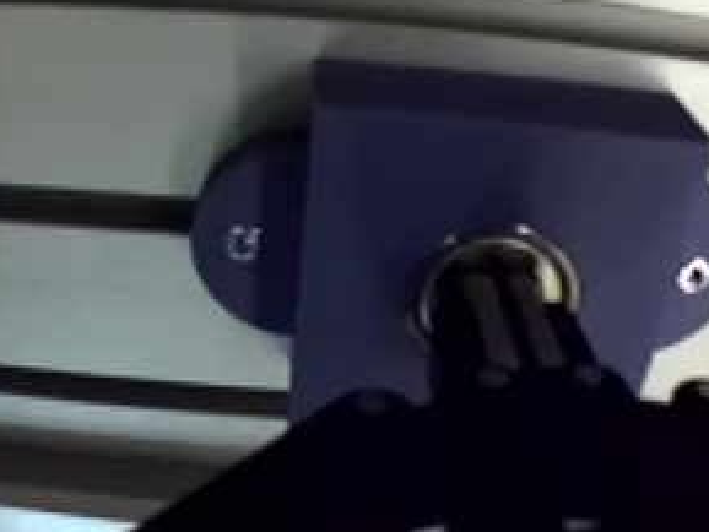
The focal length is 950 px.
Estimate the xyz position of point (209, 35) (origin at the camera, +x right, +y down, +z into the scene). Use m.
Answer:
(-0.028, -0.044, 0.177)

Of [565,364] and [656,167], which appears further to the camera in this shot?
[656,167]

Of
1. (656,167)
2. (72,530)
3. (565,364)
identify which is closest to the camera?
(565,364)

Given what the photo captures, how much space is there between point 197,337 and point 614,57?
0.11 meters

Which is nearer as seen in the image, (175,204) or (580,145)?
(580,145)

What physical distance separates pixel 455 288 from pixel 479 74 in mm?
41

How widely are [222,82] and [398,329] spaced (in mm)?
60

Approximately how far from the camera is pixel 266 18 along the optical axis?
175mm

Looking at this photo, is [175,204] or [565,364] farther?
[175,204]

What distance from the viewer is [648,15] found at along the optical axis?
18.2cm

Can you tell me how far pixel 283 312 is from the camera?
0.20 meters

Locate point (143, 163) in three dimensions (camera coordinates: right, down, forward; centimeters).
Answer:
(-4.3, -2.1, 19.0)

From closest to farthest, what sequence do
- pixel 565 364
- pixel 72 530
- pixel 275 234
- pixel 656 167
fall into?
pixel 565 364 → pixel 656 167 → pixel 275 234 → pixel 72 530

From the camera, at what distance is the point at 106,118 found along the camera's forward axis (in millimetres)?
185

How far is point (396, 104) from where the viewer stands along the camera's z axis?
0.538 feet

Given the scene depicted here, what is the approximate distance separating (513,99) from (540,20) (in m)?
0.02

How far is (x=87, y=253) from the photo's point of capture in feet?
0.66

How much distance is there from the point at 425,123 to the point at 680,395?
6.4cm

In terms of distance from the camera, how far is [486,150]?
0.17m

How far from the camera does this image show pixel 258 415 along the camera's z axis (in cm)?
22.9

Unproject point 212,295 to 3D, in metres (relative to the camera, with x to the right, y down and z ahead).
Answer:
(-0.030, 0.006, 0.195)

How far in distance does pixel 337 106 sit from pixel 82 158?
6.1 centimetres

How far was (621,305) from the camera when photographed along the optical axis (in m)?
0.18
